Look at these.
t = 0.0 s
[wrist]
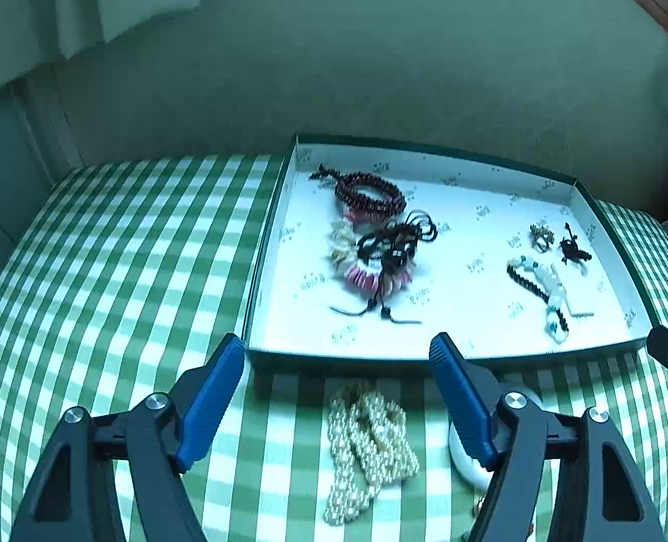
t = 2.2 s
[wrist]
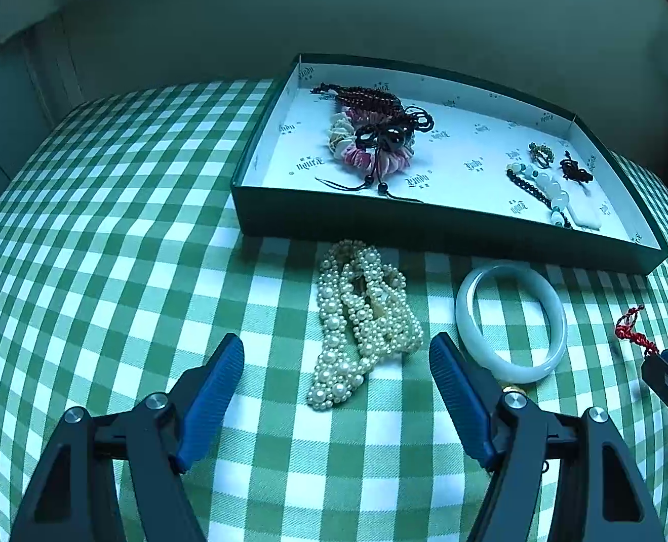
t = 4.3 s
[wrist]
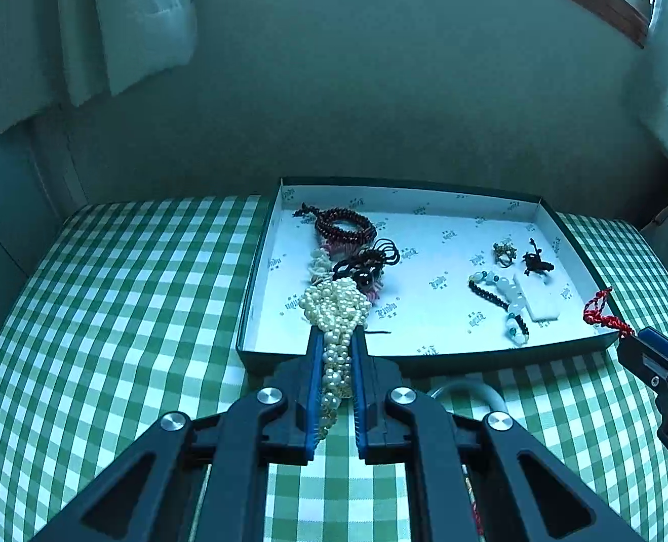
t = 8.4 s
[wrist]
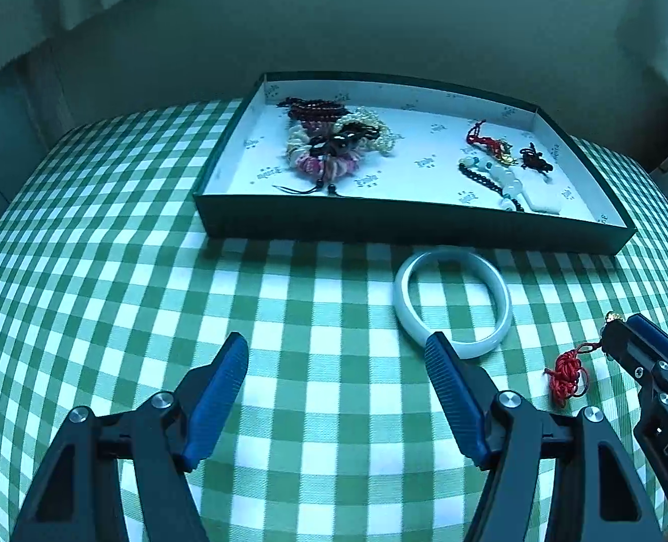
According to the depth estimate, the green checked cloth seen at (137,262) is 17.2 cm from the camera.
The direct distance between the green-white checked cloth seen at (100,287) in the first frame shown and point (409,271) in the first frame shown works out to 23.3 cm.
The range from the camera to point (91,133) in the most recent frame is 28.6 cm.
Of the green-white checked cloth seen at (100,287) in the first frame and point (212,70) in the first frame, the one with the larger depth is point (212,70) in the first frame.
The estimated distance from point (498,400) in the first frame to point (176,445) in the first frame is 8.5 cm.
